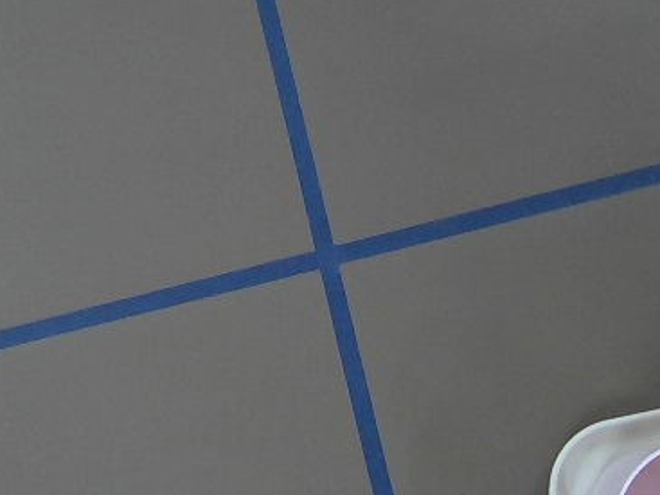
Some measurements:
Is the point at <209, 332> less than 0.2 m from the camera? No
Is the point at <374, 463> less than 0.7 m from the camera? Yes
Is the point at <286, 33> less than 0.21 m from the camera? No
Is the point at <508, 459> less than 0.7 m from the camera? Yes
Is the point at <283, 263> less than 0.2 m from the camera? No
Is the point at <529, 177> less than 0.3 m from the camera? No
